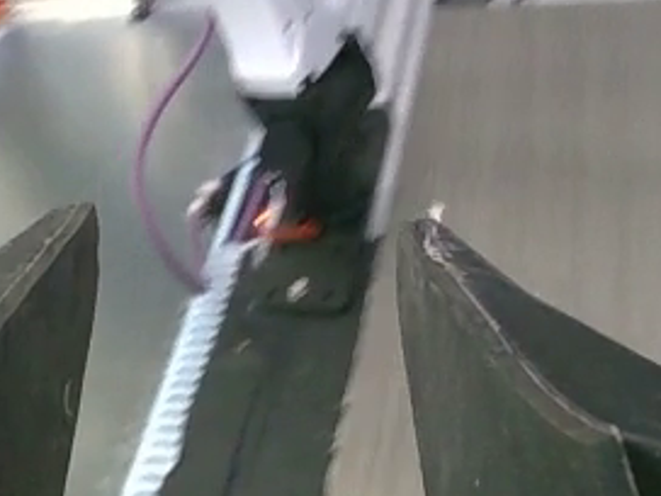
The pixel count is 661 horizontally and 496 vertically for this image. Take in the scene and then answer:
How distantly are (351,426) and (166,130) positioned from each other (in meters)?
0.339

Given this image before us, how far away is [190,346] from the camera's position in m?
0.664

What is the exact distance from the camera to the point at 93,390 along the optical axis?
0.662m

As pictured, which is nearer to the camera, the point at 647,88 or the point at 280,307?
the point at 280,307

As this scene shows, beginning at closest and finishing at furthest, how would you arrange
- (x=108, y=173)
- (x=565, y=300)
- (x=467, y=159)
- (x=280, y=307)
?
(x=565, y=300)
(x=280, y=307)
(x=467, y=159)
(x=108, y=173)

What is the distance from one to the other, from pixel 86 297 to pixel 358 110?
19.25 inches

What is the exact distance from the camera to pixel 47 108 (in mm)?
876

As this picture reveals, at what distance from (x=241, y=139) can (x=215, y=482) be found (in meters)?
0.301

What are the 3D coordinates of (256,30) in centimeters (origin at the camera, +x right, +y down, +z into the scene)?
(-4.5, -13.0, 56.0)

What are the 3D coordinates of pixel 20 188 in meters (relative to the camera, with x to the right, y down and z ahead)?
(-0.269, -0.051, 0.810)

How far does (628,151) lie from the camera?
68.9 cm

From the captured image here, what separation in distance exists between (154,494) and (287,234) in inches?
7.96

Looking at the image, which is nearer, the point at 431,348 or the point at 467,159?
the point at 431,348

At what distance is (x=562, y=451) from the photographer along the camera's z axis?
74mm

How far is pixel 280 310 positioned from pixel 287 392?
6.5cm

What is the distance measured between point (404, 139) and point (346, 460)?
26.8 centimetres

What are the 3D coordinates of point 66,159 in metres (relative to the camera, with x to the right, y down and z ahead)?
(-0.232, -0.078, 0.822)

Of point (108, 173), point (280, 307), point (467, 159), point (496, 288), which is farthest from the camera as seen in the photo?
point (108, 173)

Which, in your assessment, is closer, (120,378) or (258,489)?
(258,489)

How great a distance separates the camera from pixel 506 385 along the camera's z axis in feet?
0.294

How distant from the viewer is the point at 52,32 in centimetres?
96.0

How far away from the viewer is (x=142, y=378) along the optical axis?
2.161 feet

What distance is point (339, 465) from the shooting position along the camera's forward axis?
1.931 ft
